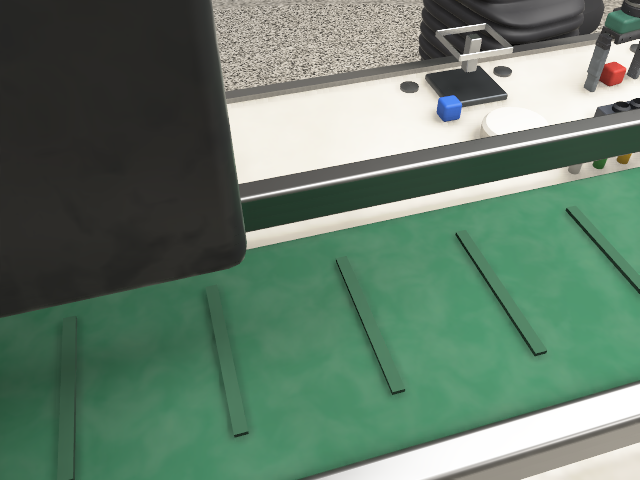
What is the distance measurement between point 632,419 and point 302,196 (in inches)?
18.37

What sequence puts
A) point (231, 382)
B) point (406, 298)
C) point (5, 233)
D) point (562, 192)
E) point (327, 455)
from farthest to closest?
point (562, 192)
point (406, 298)
point (231, 382)
point (327, 455)
point (5, 233)

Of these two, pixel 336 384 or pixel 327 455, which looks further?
pixel 336 384

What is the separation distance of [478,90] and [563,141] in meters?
0.370

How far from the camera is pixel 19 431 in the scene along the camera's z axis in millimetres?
613

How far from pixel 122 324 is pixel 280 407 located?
22.9 cm

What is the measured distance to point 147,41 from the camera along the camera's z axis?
316 mm

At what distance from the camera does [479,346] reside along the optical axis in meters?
0.680

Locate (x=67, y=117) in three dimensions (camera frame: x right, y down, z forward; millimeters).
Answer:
(-145, -70, 332)

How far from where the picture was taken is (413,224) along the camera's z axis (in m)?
0.830

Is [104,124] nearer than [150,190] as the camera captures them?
Yes

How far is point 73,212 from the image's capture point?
14.86 inches

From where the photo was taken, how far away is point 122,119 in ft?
1.124

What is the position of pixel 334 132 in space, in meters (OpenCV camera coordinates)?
(0.028, -0.209, 1.127)

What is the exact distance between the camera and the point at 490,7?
4.725 feet

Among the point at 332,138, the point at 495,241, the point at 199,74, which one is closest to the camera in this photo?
the point at 199,74

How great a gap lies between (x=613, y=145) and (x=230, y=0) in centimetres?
316.0

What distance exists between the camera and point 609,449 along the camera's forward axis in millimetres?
574

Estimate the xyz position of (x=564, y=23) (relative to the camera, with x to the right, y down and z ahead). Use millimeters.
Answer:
(616, -546, 1462)

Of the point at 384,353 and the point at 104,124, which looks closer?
the point at 104,124

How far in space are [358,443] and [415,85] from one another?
848 millimetres

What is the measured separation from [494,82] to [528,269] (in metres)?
0.596

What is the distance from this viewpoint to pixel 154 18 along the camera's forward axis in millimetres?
308
